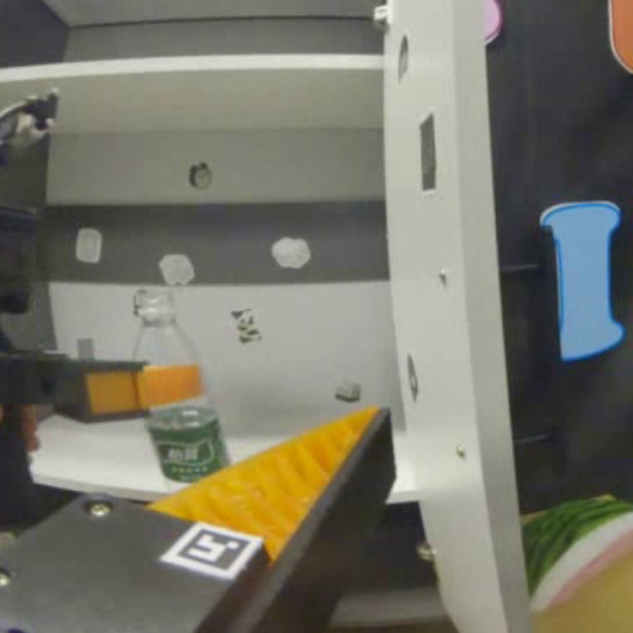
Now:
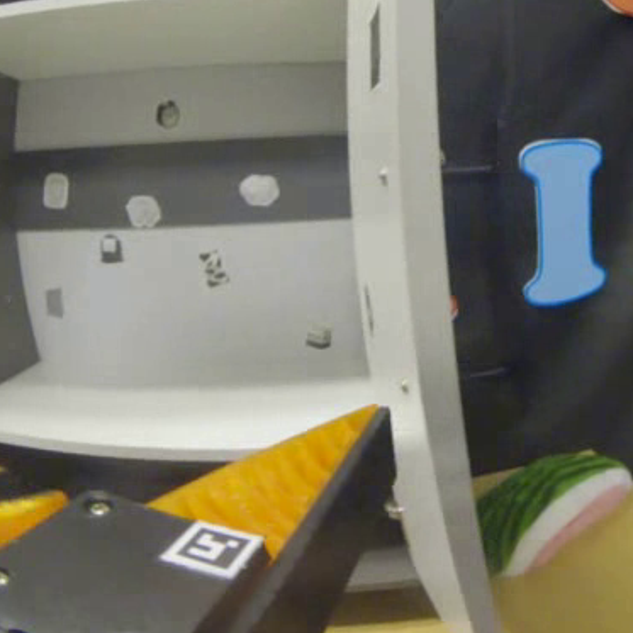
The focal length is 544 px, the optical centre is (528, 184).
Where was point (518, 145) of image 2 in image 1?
[540, 208]
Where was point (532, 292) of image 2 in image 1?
[553, 347]
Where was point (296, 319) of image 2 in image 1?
[326, 375]
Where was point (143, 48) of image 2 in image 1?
[177, 112]
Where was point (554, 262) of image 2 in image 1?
[574, 320]
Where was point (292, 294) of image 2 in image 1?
[323, 351]
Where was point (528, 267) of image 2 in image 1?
[550, 323]
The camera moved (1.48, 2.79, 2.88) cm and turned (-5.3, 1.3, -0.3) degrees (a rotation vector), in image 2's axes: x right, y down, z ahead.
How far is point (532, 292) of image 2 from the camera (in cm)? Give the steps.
In image 1: (553, 347)
Lens distortion: too large to triangulate
Depth: about 85.2 cm
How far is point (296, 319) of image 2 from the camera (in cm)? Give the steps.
In image 1: (326, 375)
Lens distortion: too large to triangulate
Depth: about 64.6 cm
